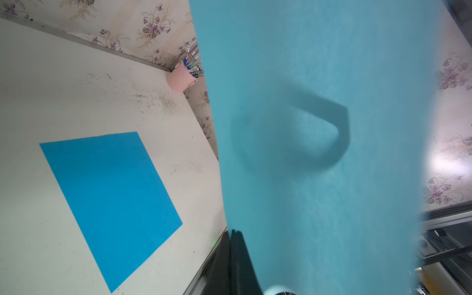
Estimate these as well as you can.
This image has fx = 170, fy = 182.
Q: Along the approach direction, how far must the gripper still advance to reach the bright blue paper at (104, 170) in cm? No need to be exact. Answer in a sentence.
A: The along-axis distance from the fingertips to the bright blue paper at (104, 170) works out to 26 cm.
Q: Should you shift left or right to be lined up with the bright blue paper at (104, 170)? Answer in a sentence.
A: Compared with the jaws, the bright blue paper at (104, 170) is off to the left.
